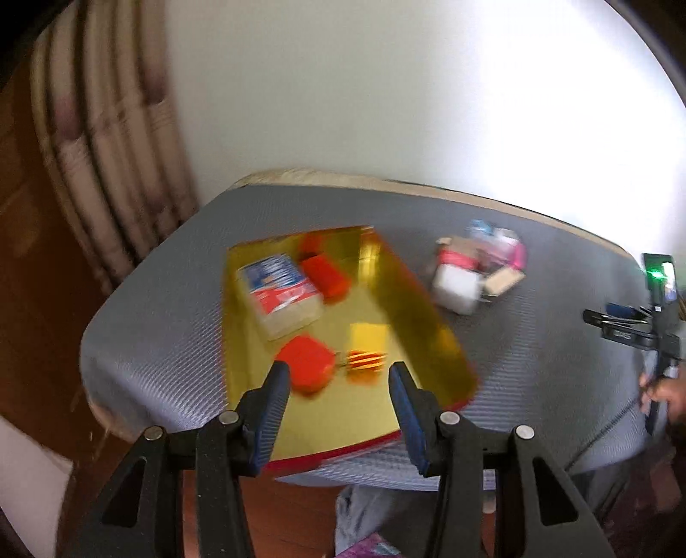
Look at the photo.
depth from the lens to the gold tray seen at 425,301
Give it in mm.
223 millimeters

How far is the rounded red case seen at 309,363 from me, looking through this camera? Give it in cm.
21.2 centimeters

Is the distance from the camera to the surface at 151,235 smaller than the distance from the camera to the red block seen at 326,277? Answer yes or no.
no

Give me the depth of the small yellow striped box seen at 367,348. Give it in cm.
20.8 centimeters

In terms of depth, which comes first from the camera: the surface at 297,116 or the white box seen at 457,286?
the white box seen at 457,286

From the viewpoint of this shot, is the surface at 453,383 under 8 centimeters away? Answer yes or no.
no

